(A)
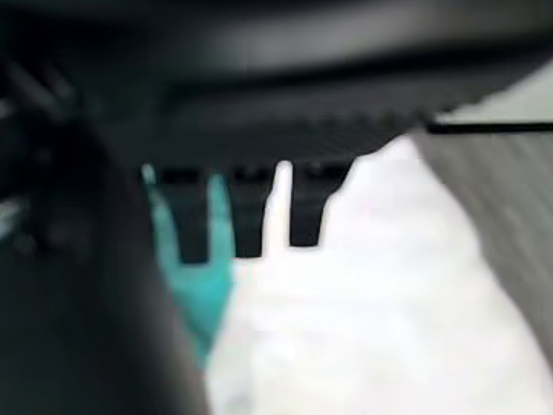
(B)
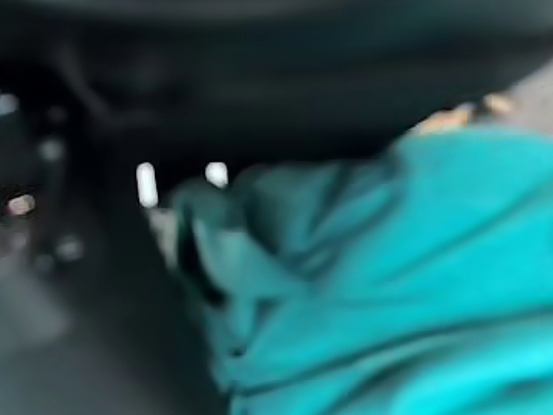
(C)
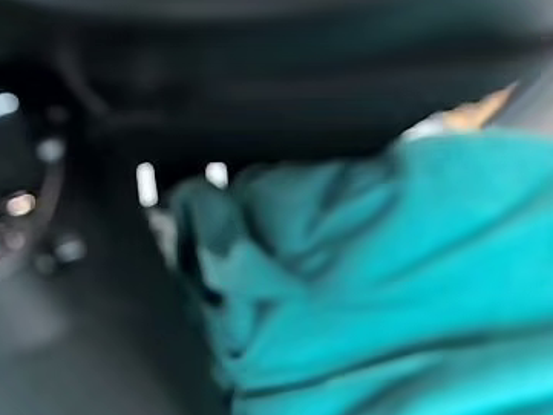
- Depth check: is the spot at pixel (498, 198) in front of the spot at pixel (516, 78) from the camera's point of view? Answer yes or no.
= No.
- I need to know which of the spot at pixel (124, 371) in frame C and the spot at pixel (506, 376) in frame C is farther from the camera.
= spot at pixel (506, 376) in frame C
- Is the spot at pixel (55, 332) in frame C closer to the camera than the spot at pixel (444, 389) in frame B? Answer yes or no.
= Yes.
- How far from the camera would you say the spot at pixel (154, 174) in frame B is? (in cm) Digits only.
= 8.3
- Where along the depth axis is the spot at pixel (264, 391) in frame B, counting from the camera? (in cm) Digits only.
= 9.5
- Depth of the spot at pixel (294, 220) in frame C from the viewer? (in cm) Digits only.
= 9.3
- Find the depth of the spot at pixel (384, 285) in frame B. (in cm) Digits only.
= 9.2
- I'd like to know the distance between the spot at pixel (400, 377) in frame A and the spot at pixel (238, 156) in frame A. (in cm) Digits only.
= 20.0
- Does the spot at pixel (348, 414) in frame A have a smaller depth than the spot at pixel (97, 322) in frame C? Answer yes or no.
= No.
